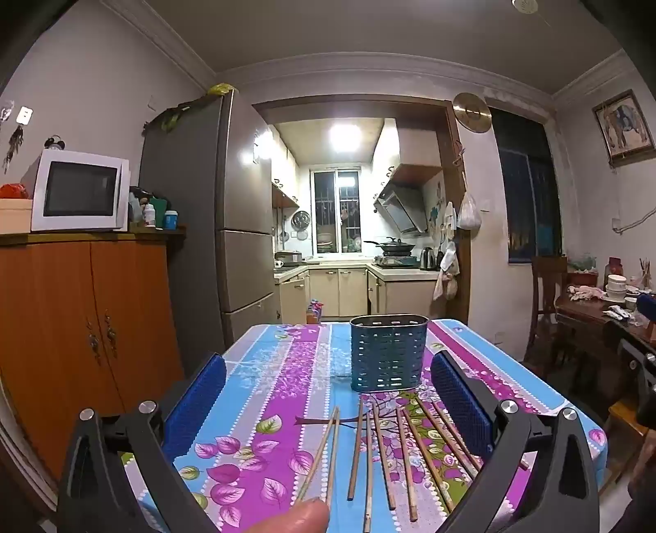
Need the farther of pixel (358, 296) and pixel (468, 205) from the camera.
The farther one is pixel (358, 296).

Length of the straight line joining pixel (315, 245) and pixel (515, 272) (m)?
Somewhere around 2.84 m.

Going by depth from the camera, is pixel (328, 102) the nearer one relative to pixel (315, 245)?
Yes

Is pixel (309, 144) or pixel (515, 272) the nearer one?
That's pixel (515, 272).

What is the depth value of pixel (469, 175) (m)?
Roughly 1.46 m from the viewpoint.

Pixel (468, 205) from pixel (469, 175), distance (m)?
Best guess: 0.24 m.

